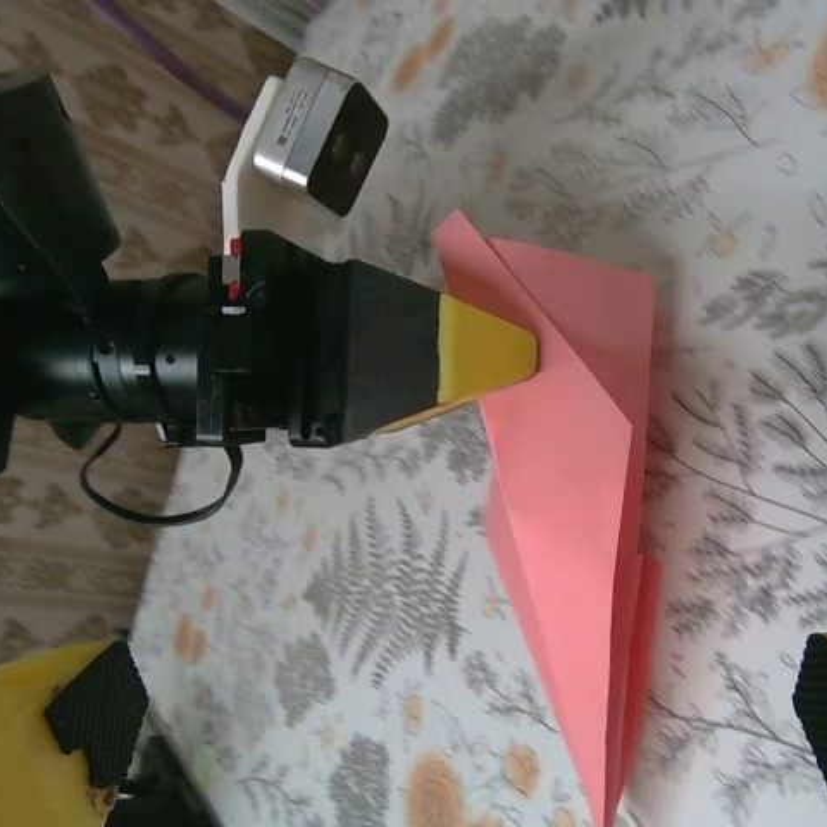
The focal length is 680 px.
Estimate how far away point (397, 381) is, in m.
0.218
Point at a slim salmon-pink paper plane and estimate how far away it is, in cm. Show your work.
Pixel: (567, 429)
Edge pixels: (541, 248), (631, 764)
Span in the image = √((631 - 541)² + (764 - 248)²) = 524 px
Physical span ≈ 18.0 cm
Depth = focal length · physical span / span in the image = 680 · 18.0 / 524 = 23.4 cm
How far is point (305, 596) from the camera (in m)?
0.427
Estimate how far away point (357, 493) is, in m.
0.409
